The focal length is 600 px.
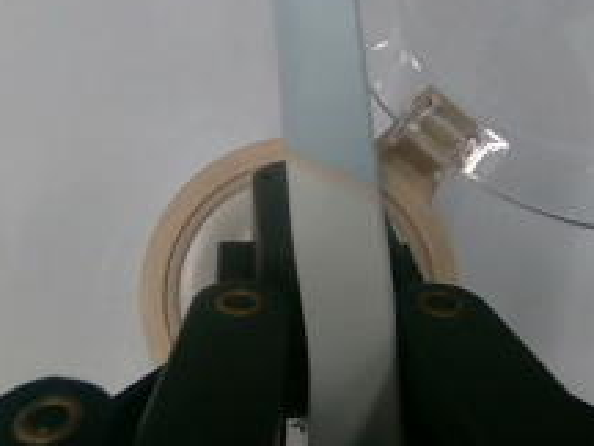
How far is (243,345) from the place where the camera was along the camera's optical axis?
71 millimetres

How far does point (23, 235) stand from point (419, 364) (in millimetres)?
209

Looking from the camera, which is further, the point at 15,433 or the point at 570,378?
the point at 570,378

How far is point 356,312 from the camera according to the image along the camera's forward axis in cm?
7.7

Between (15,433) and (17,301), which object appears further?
(17,301)

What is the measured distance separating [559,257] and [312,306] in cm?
20.1

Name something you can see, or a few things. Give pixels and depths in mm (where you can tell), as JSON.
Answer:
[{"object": "strip", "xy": [336, 133]}, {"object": "beige tape roll", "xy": [180, 238], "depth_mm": 148}]

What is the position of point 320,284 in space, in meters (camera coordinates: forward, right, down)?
(0.079, 0.003, 0.008)

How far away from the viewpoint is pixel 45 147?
240 mm

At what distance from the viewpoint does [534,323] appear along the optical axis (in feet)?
0.807

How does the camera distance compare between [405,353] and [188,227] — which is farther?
[188,227]

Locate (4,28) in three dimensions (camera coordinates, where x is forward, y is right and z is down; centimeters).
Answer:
(24.2, -12.2, -8.1)

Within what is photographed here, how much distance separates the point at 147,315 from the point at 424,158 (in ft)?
0.256

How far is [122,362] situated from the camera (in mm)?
237

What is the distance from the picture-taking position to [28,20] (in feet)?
0.795

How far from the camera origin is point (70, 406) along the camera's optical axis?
6.3cm

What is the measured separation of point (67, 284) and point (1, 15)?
11.6 centimetres

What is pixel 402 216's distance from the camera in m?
0.151
